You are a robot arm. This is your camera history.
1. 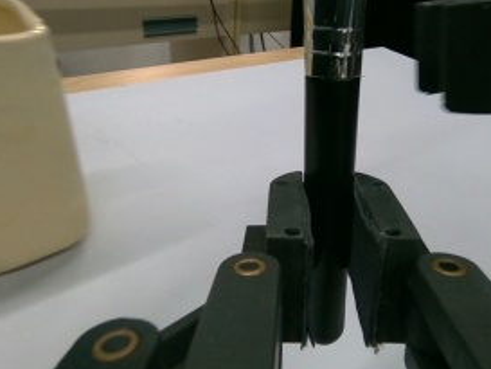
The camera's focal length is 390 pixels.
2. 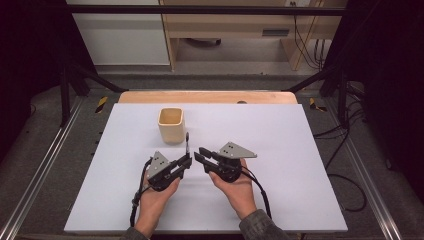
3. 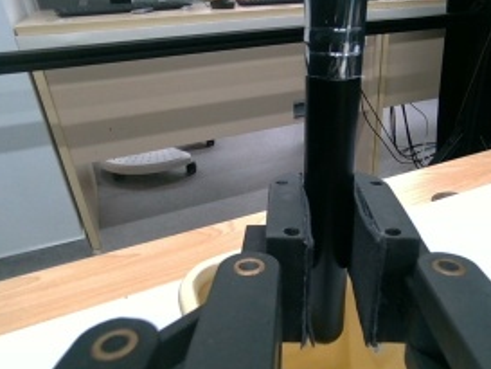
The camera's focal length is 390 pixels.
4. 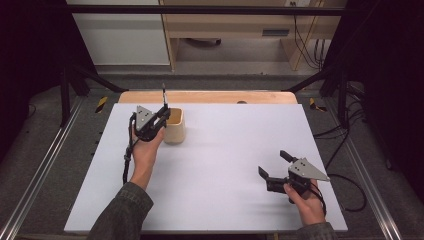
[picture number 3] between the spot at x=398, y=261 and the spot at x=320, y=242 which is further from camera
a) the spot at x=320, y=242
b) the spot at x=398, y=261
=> a) the spot at x=320, y=242
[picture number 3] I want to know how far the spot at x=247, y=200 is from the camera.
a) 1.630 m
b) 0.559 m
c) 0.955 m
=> a) 1.630 m
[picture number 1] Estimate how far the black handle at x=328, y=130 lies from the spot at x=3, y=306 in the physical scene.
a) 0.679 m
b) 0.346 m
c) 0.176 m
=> c) 0.176 m
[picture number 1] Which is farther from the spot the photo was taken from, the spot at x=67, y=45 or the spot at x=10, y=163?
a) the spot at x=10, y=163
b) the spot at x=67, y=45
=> b) the spot at x=67, y=45
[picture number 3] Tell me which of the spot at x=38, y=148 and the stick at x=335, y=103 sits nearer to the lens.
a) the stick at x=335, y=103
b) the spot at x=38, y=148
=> a) the stick at x=335, y=103
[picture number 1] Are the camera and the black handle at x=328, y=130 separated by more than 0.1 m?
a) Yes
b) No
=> b) No
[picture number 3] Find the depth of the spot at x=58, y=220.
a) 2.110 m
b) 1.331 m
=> b) 1.331 m
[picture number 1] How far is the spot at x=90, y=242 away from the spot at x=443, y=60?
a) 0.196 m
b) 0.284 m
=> a) 0.196 m
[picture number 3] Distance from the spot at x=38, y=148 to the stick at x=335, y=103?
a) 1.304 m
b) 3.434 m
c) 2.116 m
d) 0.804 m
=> a) 1.304 m
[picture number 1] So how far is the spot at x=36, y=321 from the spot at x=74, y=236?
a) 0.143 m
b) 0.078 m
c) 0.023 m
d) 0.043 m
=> d) 0.043 m
